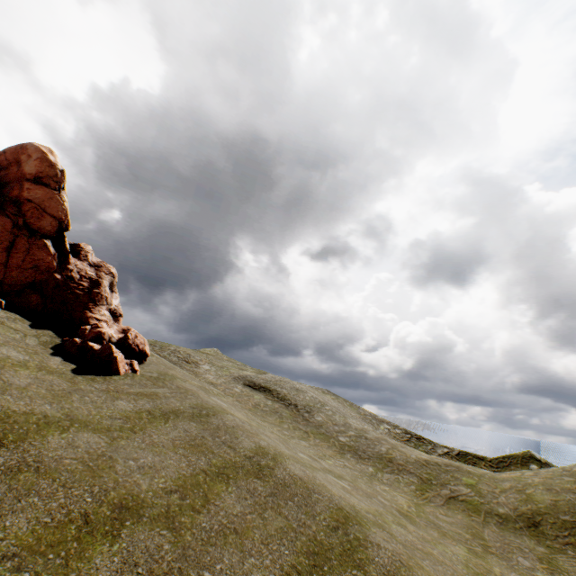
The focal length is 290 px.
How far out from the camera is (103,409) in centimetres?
885

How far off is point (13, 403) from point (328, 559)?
849 cm

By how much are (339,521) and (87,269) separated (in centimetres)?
1699

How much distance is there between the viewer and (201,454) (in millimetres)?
8633

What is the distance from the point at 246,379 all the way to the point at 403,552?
30.4m

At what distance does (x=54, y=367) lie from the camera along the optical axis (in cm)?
1016

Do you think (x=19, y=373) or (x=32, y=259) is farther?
(x=32, y=259)

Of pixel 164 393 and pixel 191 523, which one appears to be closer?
pixel 191 523

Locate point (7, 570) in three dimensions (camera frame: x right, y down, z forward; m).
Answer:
(-4.12, 4.15, 4.23)

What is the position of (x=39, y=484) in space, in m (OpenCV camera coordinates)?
(-4.86, 3.84, 5.62)

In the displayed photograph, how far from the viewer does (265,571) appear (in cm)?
580

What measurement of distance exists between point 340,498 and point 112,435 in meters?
7.30

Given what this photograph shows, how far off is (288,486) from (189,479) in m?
2.91

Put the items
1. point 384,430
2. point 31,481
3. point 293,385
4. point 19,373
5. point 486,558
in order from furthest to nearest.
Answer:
point 384,430 → point 293,385 → point 486,558 → point 19,373 → point 31,481

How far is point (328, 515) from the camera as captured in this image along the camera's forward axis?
7.88 meters

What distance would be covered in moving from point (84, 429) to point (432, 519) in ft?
58.3

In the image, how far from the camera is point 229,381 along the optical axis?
34.4 metres

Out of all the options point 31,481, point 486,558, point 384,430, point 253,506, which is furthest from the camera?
point 384,430

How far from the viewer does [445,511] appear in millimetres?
17516

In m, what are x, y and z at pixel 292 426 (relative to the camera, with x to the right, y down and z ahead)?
(0.45, 12.56, 26.19)

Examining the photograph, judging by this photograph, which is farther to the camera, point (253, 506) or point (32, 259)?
point (32, 259)

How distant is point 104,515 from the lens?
564 cm

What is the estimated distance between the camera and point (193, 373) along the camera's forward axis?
109 ft
